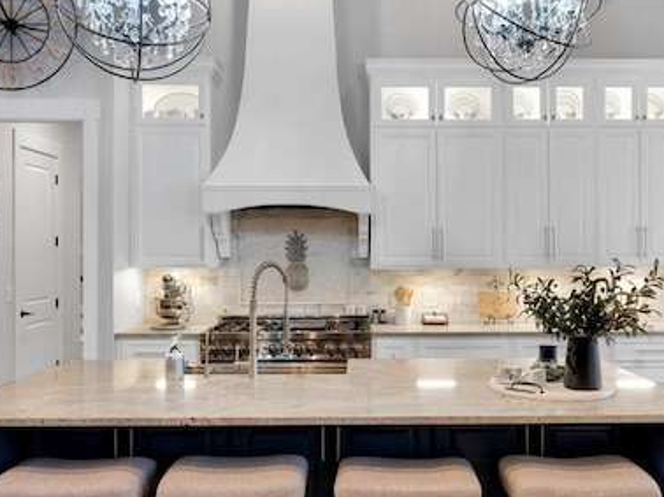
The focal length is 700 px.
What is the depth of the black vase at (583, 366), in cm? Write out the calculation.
Edge pixels: (583, 335), (583, 390)
True size ≈ 20.6 cm
Size in the image = 390 − 335 = 55 px
Depth = focal length × true size ÷ size in the image = 700 × 20.6 ÷ 55 = 262.2 cm
